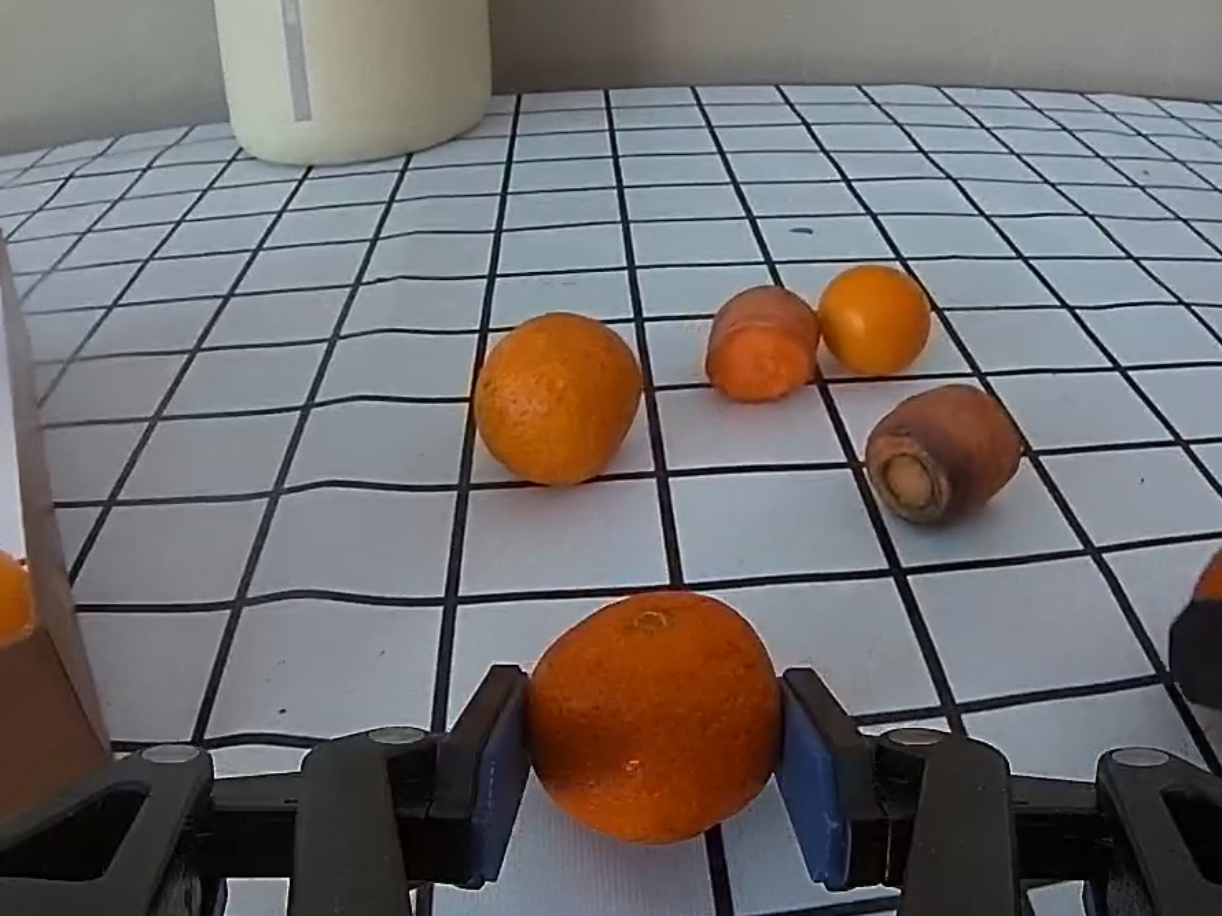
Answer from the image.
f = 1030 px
What does the small orange fruit at (651, 707) measure across?
35 millimetres

